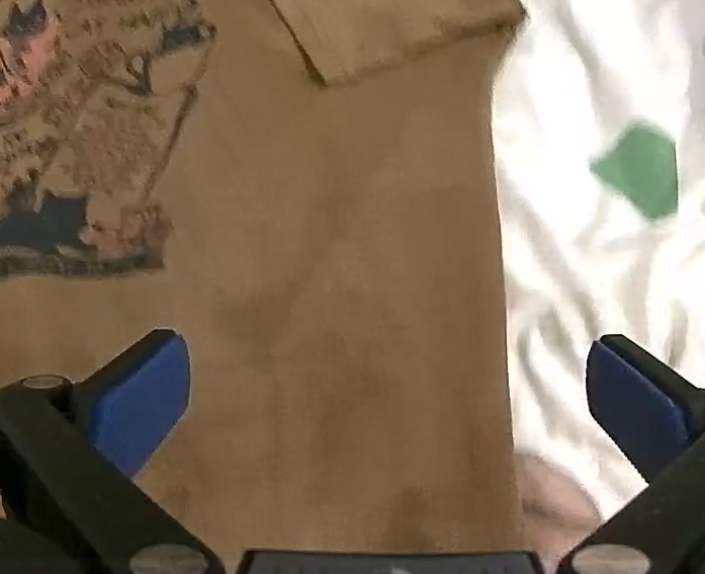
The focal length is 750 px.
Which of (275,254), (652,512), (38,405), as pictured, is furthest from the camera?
(275,254)

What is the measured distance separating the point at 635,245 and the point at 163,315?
23.9 cm

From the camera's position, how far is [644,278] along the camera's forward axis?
331mm

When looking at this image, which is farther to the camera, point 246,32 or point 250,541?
point 246,32

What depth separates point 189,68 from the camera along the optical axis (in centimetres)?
44.6

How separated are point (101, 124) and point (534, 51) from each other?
0.879 feet

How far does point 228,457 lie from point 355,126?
185 mm

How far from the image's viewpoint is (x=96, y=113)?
45.2 centimetres

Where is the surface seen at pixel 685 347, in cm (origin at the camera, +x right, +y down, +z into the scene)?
(14.5, 3.0, 30.9)

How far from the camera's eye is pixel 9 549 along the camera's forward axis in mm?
59

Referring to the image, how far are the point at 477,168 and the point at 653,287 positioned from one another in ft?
0.348

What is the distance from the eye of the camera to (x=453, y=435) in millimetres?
322

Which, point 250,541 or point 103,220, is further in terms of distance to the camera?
point 103,220

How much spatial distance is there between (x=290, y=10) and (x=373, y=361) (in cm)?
23.1

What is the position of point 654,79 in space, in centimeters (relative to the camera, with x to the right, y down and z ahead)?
(16.2, -10.8, 36.8)

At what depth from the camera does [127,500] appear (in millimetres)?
70

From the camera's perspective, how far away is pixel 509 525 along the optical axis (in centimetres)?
30.1

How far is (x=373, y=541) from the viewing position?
314 millimetres

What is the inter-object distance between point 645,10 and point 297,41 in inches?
8.17

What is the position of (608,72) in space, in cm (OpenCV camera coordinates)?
(13.8, -11.3, 37.7)

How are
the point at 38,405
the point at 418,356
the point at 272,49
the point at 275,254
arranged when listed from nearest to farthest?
the point at 38,405 → the point at 418,356 → the point at 275,254 → the point at 272,49

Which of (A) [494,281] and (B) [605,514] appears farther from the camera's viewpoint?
(A) [494,281]

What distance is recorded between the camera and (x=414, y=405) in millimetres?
333
